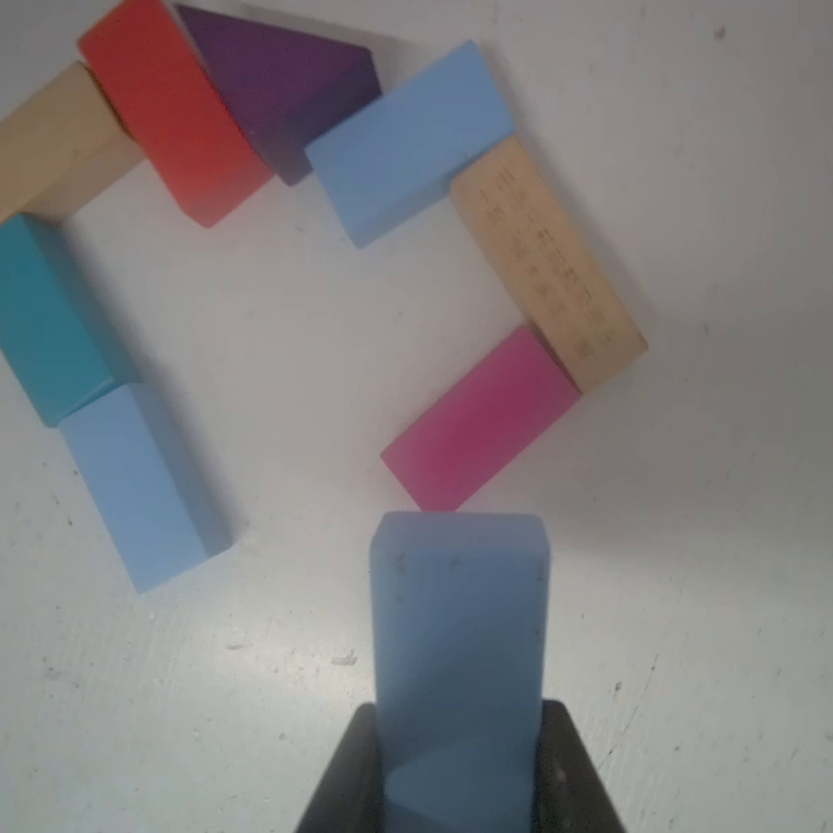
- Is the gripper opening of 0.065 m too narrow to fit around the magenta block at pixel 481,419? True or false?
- False
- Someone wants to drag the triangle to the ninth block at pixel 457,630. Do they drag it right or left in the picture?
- Right
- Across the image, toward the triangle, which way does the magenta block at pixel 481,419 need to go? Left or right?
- Left
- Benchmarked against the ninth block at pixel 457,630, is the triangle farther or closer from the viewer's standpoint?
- Farther
